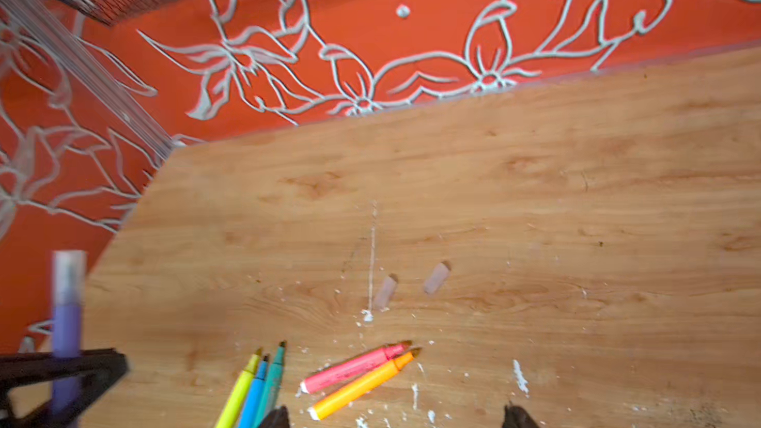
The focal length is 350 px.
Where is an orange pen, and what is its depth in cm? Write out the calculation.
Location: (382, 373)
Edge pixels: (311, 416), (413, 354)
Span in the image = √((413 - 311)² + (416 - 354)²) = 119 px
True span ≈ 12.0 cm
Depth = focal length · true span / span in the image = 350 · 12.0 / 119 = 35.3 cm
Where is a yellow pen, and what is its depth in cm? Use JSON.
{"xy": [233, 406], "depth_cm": 38.8}
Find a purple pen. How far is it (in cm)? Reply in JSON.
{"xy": [68, 259], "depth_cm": 24.4}
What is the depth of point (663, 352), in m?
0.304
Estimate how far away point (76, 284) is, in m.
0.246
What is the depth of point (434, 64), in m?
0.585
